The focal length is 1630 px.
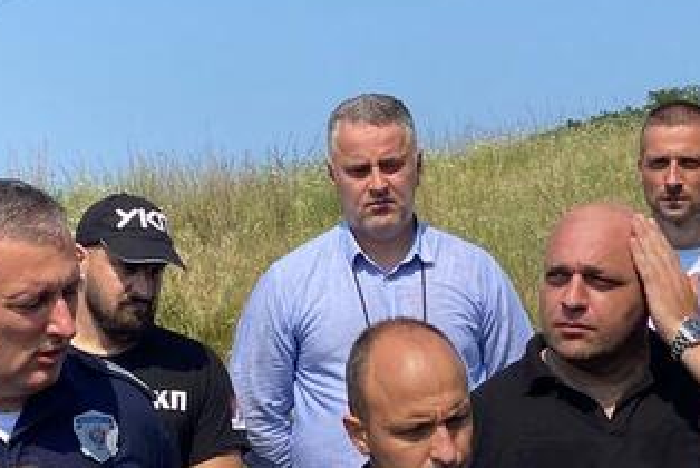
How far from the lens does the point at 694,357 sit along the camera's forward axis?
3.89m

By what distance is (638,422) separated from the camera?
13.1 feet

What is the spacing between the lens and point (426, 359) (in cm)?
351

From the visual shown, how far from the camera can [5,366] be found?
11.8 ft

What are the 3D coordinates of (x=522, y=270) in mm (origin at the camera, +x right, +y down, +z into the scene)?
(1278, 272, 12083)

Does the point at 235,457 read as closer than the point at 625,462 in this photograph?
No

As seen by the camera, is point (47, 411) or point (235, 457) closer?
point (47, 411)

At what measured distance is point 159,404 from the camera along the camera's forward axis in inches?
197

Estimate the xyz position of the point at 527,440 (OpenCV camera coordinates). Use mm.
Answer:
(435, 506, 4000)

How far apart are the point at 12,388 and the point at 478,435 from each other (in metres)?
1.17

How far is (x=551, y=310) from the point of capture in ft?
13.2

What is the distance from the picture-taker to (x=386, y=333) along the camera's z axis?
3613 mm

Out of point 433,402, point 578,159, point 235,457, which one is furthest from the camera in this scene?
point 578,159

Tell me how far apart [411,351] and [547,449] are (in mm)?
621

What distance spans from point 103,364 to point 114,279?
1.12 metres

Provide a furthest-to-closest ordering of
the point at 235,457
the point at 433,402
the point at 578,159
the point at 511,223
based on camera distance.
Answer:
1. the point at 578,159
2. the point at 511,223
3. the point at 235,457
4. the point at 433,402

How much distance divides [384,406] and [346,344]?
5.74 feet

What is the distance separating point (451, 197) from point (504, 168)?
1.63 m

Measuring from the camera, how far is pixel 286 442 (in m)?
5.43

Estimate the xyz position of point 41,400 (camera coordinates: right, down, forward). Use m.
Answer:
(-0.71, 0.38, 3.74)

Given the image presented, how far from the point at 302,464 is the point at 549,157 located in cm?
1191

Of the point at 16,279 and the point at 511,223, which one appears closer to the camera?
the point at 16,279

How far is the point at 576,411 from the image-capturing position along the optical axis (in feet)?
13.2
